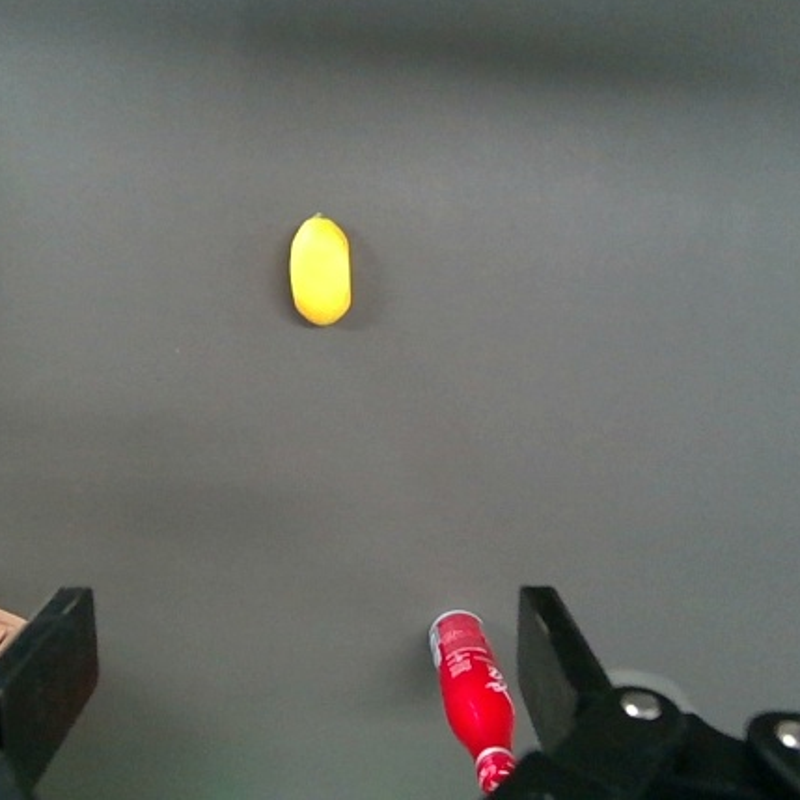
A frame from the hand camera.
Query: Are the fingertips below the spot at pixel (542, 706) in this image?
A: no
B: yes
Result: A
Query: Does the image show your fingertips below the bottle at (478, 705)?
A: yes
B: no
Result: B
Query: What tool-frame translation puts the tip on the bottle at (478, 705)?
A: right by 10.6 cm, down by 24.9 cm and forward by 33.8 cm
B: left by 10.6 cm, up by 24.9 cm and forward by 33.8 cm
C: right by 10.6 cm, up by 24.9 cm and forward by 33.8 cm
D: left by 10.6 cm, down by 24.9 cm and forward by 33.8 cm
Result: A
